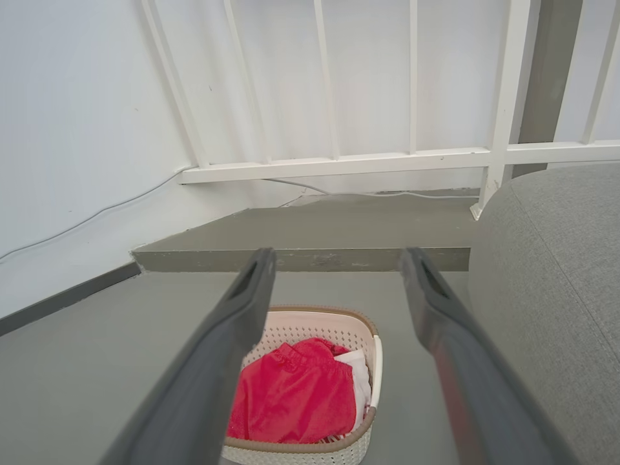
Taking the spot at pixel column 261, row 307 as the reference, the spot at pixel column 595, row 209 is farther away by 23.9cm.
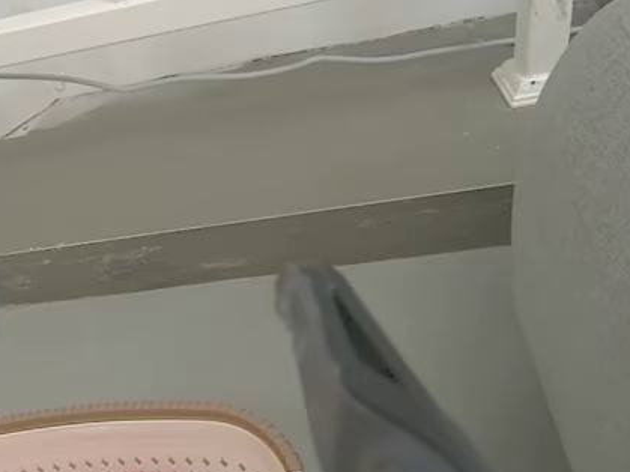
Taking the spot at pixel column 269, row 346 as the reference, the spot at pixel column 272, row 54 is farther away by 28.0cm.
